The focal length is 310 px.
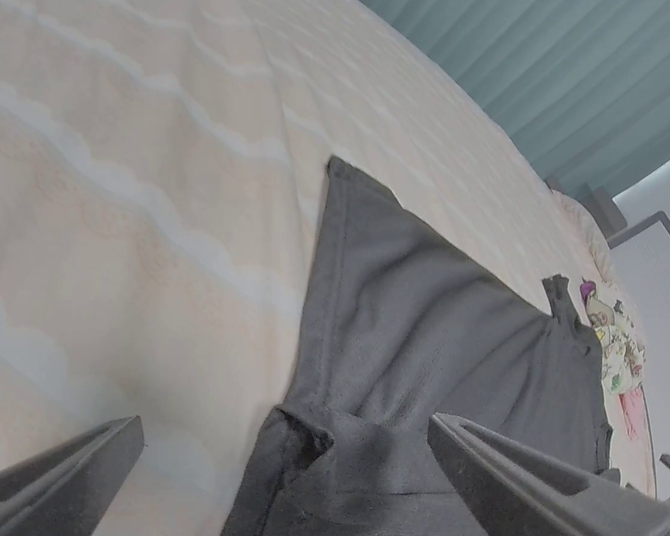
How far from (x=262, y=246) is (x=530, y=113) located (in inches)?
71.89

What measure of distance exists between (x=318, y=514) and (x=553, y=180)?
2.129 metres

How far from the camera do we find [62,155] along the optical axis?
10.1 cm

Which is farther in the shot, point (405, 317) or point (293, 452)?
point (405, 317)

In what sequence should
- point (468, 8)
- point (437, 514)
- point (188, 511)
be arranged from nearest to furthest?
point (188, 511), point (437, 514), point (468, 8)

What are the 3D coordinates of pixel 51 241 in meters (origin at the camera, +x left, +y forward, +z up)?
(0.104, 0.086, 0.010)

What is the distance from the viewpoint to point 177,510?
78mm

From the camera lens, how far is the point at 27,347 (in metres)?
0.068

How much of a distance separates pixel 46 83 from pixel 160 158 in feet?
0.272

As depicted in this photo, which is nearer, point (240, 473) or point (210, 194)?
point (240, 473)

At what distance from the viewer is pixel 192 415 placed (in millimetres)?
96

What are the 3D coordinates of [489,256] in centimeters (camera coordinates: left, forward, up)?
(-17.7, 34.7, 1.3)

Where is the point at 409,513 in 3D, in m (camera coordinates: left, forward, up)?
(-0.038, 0.122, -0.112)

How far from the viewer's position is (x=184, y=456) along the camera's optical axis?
0.088 m

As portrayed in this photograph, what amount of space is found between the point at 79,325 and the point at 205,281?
0.175 ft

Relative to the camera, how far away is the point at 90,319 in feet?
0.283

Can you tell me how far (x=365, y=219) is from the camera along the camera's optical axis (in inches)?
7.85

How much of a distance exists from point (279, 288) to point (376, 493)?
10.2 cm

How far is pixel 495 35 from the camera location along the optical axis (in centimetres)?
119.0

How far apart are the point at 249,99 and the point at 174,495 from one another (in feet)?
0.758

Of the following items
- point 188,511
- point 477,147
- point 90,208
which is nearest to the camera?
point 188,511

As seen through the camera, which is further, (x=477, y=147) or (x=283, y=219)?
(x=477, y=147)

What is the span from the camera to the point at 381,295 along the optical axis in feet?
0.574
